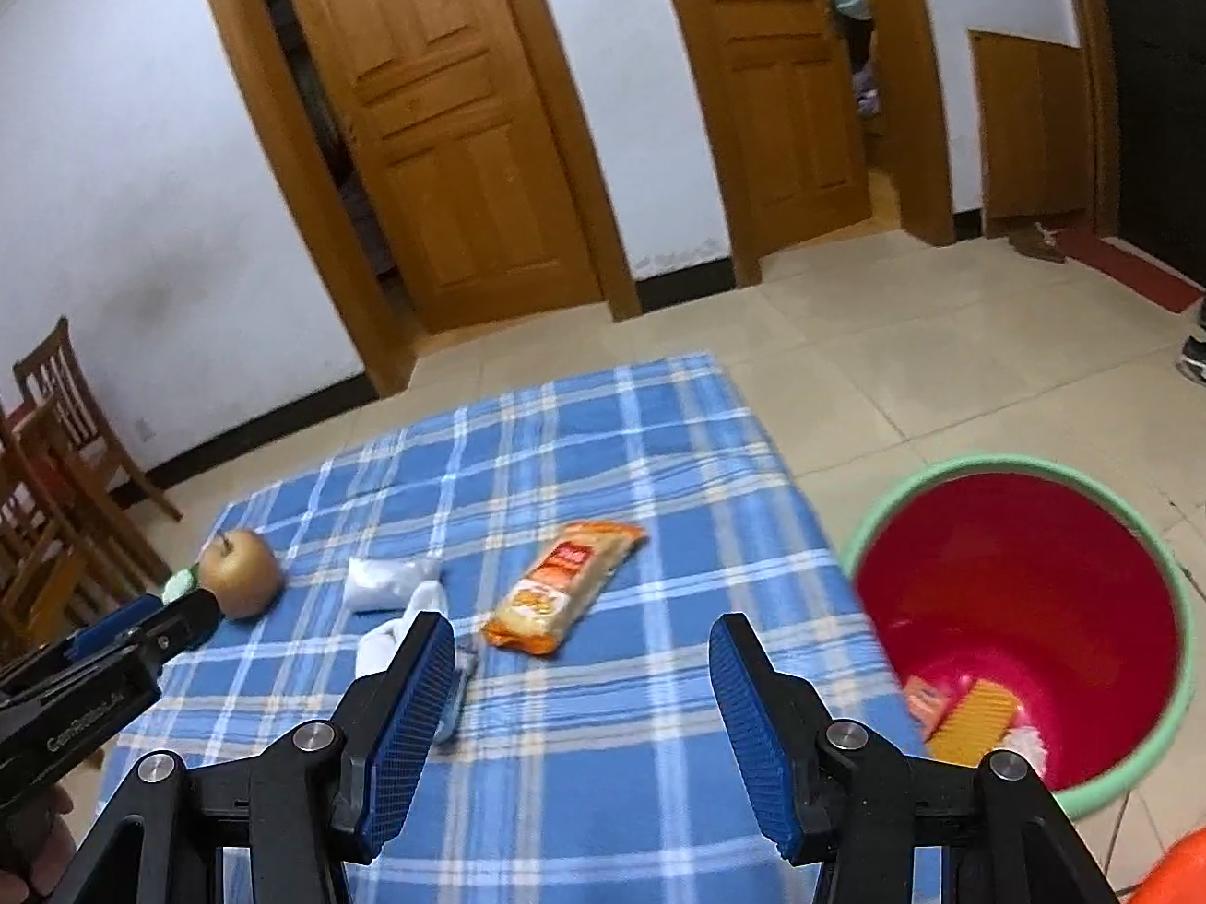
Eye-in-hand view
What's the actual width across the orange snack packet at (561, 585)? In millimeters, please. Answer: 38 millimetres
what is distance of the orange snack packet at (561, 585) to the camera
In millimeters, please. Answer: 307 millimetres
